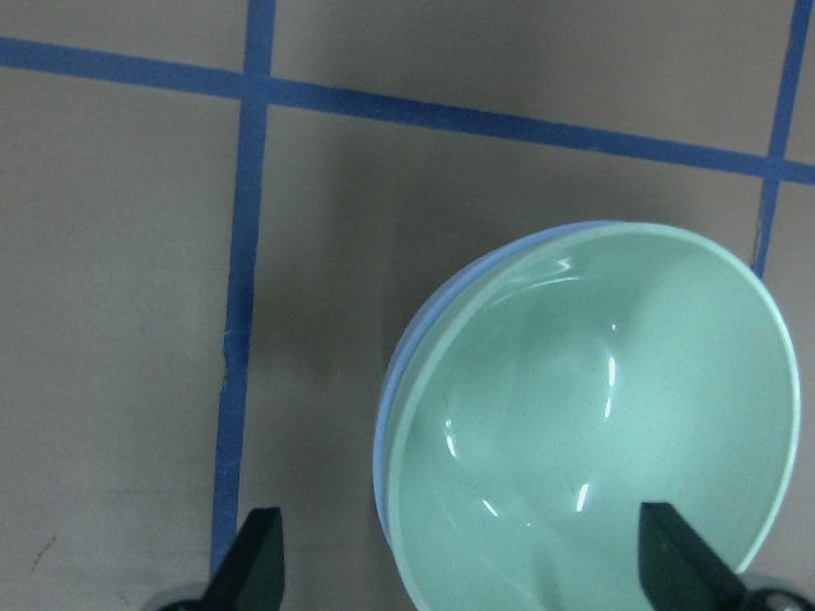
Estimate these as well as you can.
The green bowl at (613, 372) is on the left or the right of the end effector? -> The green bowl? right.
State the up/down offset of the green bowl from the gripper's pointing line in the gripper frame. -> 1.8 centimetres up in the tool frame.
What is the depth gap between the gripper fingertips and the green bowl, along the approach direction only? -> About 10.2 centimetres.
